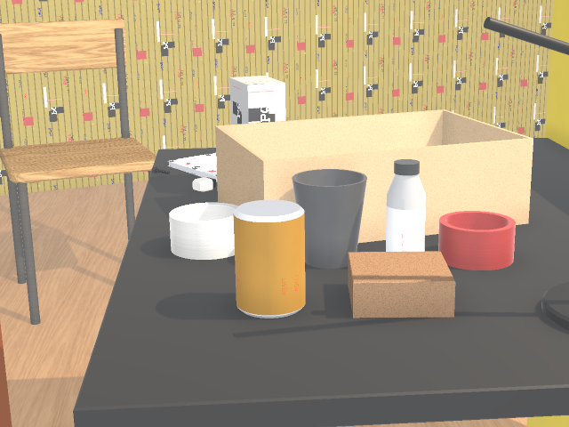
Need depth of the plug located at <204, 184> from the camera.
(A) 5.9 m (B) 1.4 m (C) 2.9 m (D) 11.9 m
B
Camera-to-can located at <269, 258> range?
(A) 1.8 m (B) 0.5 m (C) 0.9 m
C
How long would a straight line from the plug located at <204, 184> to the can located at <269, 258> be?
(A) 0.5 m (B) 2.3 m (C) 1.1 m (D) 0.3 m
A
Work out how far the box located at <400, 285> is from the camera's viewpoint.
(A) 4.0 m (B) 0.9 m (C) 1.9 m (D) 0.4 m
B
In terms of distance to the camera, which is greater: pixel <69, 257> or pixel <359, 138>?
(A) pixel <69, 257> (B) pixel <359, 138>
A
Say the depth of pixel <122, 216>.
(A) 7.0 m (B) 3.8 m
B
